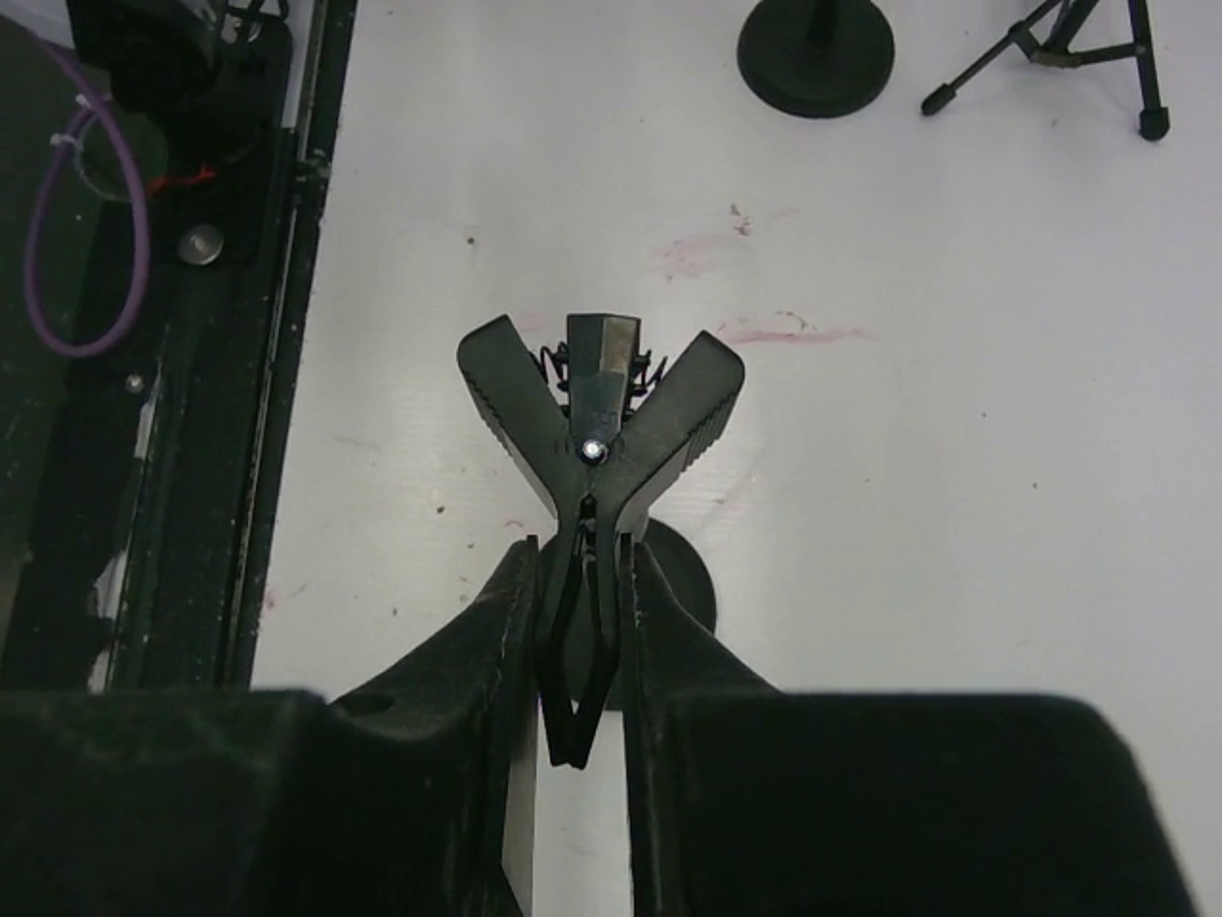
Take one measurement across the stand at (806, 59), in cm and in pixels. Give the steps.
True size: about 10.7 cm
Opposite edges: (737, 59), (892, 59)
Size in pixels = 892 - 737 = 155 px
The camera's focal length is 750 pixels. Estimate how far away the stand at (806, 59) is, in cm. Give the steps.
Distance from the camera = focal length * true size / size in pixels = 750 * 10.7 / 155 = 51.8 cm
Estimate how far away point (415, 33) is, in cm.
54.8
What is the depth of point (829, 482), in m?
0.447
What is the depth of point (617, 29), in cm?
54.5
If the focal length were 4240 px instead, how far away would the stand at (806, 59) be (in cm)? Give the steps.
Distance from the camera = focal length * true size / size in pixels = 4240 * 10.7 / 155 = 292.7 cm
